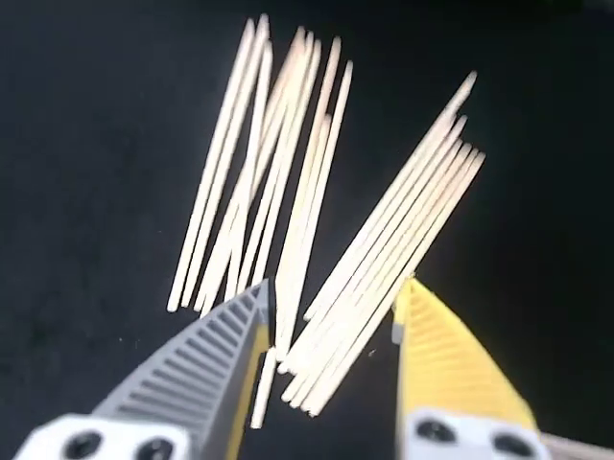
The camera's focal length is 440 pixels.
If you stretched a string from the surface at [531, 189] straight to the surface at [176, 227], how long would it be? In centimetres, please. They're about 22.5 centimetres apart.
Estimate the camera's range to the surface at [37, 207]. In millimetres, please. Maybe 262 millimetres.
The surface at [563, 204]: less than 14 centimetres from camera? no
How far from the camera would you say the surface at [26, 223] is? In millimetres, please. Estimated at 260 millimetres.
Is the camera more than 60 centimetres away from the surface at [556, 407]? no
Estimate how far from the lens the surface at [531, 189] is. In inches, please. 11.0 inches.
